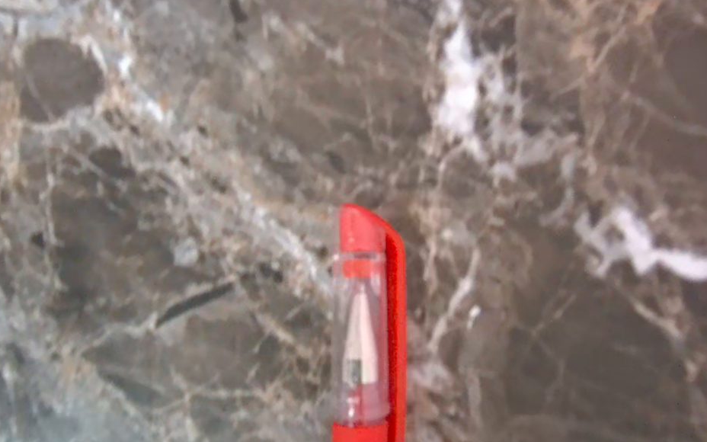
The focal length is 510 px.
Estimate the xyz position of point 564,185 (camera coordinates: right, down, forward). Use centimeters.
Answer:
(4.1, -0.6, 10.1)

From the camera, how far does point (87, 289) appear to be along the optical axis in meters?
0.10

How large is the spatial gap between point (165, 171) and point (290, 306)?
0.115 feet

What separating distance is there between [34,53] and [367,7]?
6.6cm

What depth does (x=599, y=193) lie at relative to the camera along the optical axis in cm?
10.1

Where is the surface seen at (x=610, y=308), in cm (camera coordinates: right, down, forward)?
(4.9, 1.6, 9.8)

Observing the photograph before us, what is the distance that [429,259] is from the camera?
0.10 m

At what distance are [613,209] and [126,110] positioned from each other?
97 millimetres

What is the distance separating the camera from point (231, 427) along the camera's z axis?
96 mm

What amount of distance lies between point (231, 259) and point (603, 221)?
7.2cm

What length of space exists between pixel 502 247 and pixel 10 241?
0.10m

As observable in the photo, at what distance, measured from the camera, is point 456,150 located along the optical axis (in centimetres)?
10.3

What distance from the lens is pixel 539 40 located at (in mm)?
106

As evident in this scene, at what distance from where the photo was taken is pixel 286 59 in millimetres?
106

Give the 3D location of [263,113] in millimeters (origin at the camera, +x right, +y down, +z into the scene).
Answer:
(-18, -19, 105)

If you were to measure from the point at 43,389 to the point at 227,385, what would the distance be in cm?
3.7

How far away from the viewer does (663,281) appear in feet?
0.32

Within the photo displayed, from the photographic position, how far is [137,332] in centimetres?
9.9
